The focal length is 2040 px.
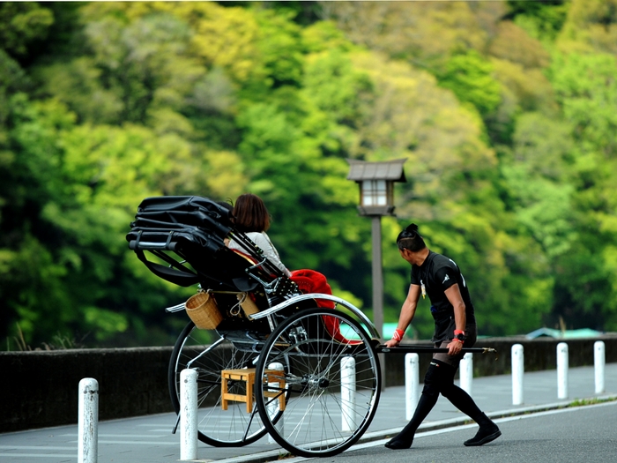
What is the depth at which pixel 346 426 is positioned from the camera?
61.2 ft

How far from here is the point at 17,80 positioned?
7656cm

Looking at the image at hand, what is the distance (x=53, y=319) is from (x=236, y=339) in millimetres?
54915

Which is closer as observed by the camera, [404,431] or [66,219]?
[404,431]

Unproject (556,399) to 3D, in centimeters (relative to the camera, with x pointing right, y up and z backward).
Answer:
(325, -220, -2669)

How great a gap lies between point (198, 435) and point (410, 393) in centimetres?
535

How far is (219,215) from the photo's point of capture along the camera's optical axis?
15.0 m

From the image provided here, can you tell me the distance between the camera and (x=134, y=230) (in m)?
15.3

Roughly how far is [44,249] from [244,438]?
55.3 metres

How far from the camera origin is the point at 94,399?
13070 mm

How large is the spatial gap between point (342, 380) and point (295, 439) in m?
0.63

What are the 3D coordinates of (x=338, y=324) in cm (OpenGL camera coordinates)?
(22, -70, -1538)

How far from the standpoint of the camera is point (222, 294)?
15867 mm

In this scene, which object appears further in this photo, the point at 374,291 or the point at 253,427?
the point at 374,291

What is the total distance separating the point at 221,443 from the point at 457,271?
2.37 meters

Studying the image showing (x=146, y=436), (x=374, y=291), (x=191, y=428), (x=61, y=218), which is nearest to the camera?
(x=191, y=428)

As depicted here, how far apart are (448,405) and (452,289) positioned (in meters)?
9.33

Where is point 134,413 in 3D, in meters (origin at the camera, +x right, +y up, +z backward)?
(-1.89, -1.97, -22.17)

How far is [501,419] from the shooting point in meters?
21.9

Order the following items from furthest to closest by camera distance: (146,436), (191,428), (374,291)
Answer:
(374,291) > (146,436) > (191,428)

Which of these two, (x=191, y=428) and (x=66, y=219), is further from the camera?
(x=66, y=219)

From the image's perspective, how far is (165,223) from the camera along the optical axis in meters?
14.9

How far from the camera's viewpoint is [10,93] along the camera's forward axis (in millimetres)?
76062
